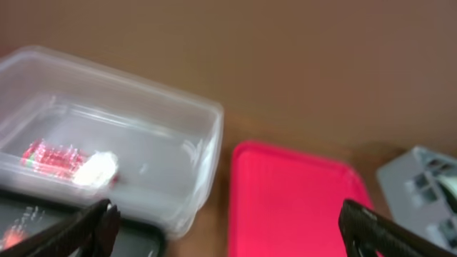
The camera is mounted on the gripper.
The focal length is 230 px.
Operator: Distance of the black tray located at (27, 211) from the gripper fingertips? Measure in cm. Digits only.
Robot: 34.1
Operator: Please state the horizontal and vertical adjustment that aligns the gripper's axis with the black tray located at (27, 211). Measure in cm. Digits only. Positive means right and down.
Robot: (-26.2, 15.7)
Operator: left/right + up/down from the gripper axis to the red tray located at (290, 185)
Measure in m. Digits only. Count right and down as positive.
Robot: (0.124, 0.230)
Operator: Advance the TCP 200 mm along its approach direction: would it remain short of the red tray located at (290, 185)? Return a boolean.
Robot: true
